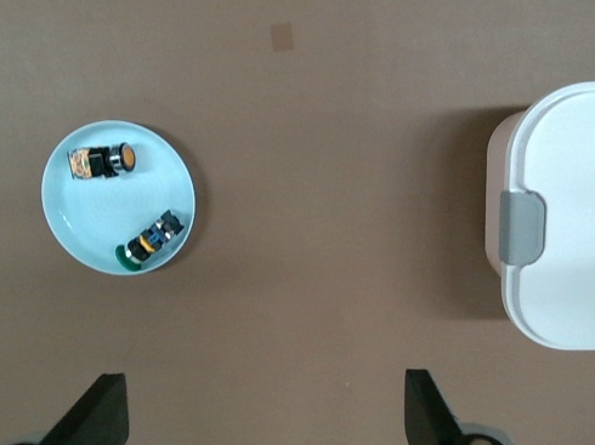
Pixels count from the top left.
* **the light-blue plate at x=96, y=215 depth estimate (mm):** 574
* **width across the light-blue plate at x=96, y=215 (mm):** 185
